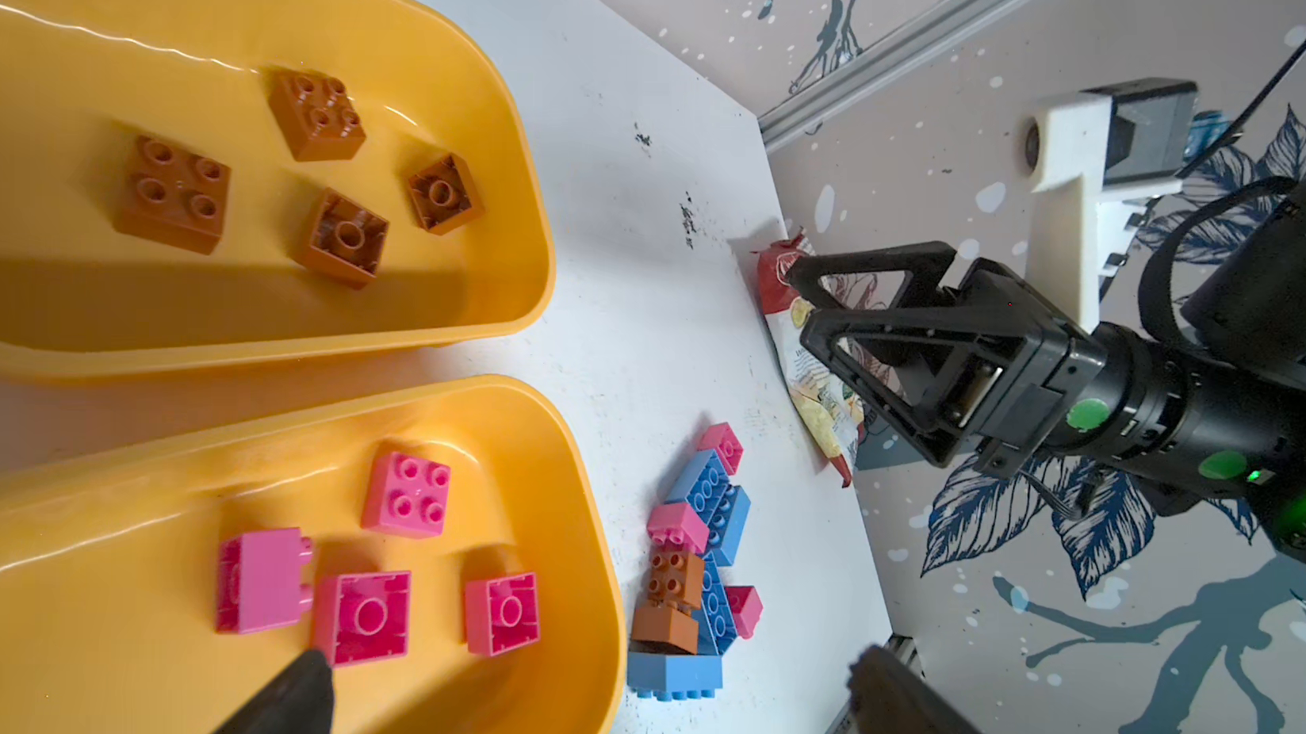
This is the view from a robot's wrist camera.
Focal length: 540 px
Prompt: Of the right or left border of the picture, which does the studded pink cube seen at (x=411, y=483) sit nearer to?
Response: left

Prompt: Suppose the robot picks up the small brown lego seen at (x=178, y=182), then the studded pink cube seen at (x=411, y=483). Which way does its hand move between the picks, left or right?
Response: right

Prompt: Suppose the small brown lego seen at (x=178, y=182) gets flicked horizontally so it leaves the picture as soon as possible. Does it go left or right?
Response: left

